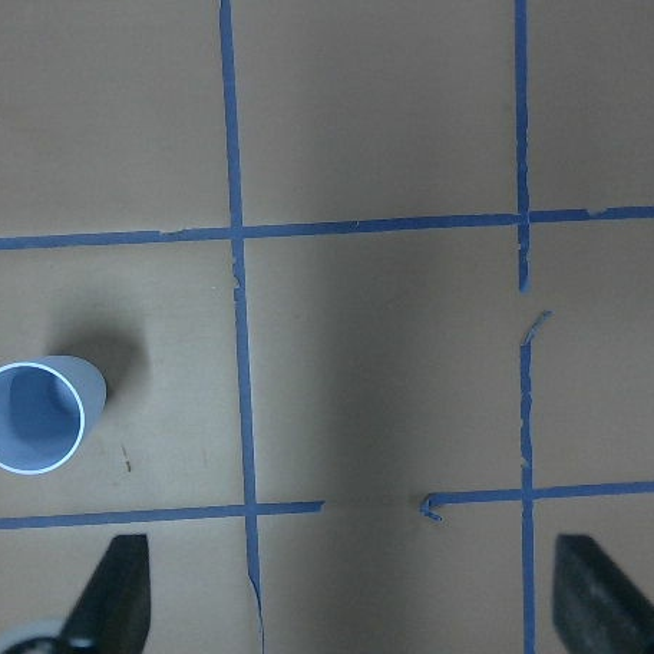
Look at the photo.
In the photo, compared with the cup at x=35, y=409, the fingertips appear lower.
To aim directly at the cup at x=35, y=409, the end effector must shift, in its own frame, down.
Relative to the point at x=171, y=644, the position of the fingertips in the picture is higher.
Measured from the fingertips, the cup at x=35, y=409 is 17.6in away.
